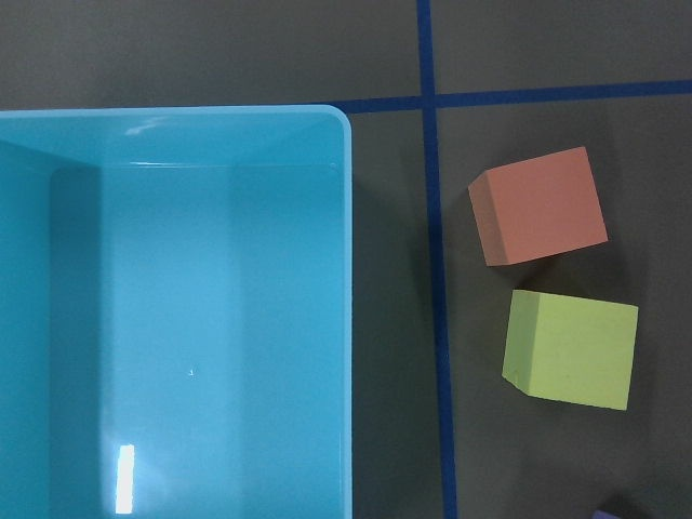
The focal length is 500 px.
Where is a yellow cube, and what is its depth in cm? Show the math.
Position in the image: (572, 348)
Edges: (505, 340), (632, 358)
Span in pixels = √((632 − 505)² + (358 − 340)²) = 128 px
Actual span ≈ 8.1 cm
Depth = focal length × actual span ÷ span in pixels = 500 × 8.1 ÷ 128 = 31.6 cm
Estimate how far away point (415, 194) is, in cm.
36.7
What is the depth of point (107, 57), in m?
0.377
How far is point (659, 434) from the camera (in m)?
0.358
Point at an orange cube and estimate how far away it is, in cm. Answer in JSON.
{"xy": [539, 205], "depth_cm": 30.8}
